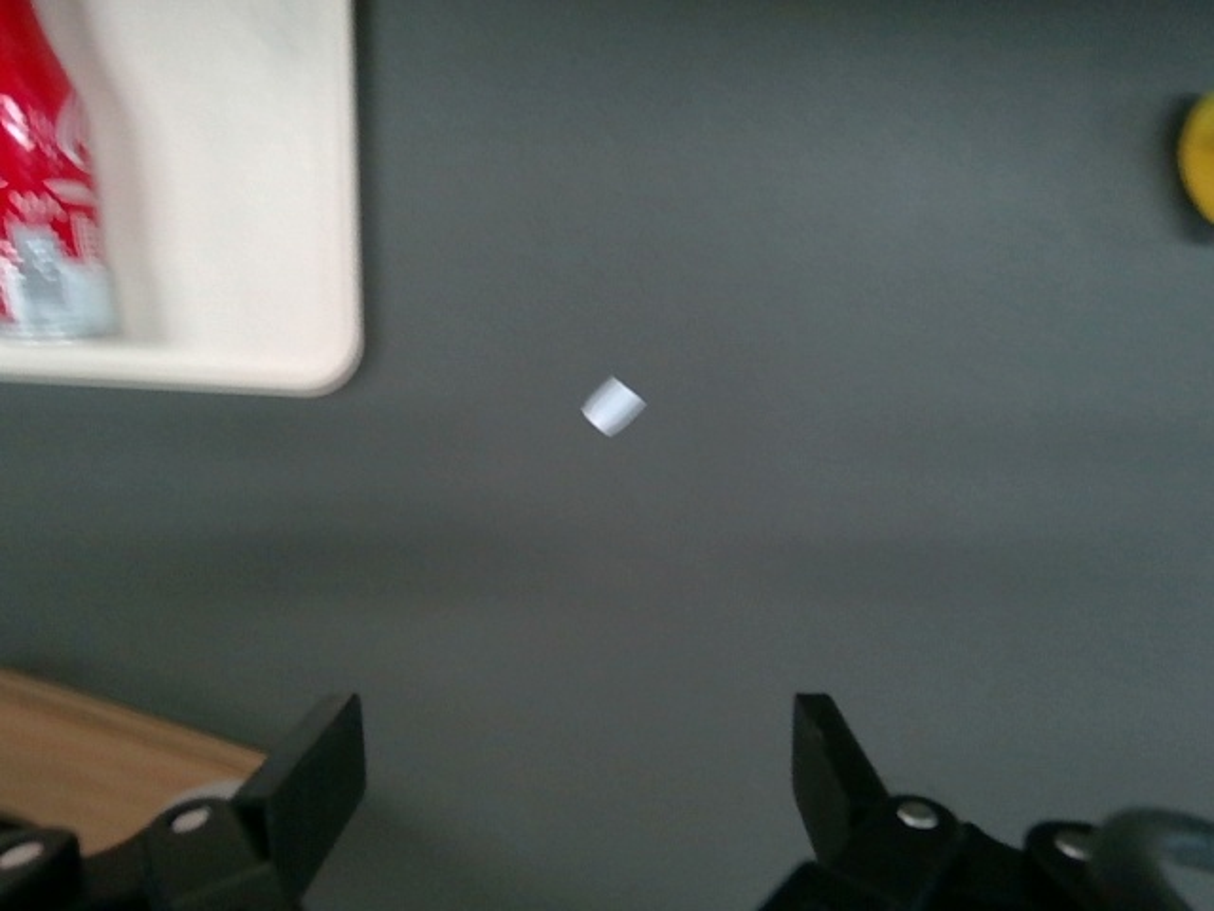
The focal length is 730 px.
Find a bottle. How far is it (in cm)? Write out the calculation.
Pixel: (52, 270)
Edges: (57, 57), (57, 338)
Size in the image = 338 - 57 = 281 px
True size ~ 14.3 cm
Depth = focal length * true size / size in the image = 730 * 14.3 / 281 = 37.1 cm
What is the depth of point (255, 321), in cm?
40.5
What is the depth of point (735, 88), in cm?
38.7
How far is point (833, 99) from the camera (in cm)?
39.2
